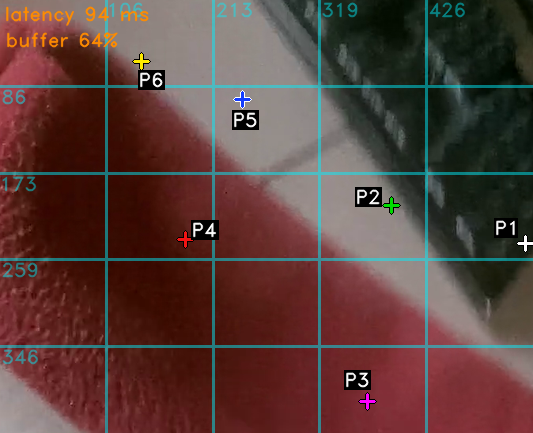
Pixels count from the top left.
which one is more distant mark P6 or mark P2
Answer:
Mark P2, by depth.
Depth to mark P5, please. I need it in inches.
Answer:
It's about 9.6 inches away.
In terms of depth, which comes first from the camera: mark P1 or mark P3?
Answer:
Mark P3, by the look of it.
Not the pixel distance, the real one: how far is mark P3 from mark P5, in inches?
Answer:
Looks like 5.0 inches.
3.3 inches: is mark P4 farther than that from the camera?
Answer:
Yes
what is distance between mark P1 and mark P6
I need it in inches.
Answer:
My estimate is 7.7 inches.
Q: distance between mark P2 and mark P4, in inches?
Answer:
Roughly 4.7 inches.
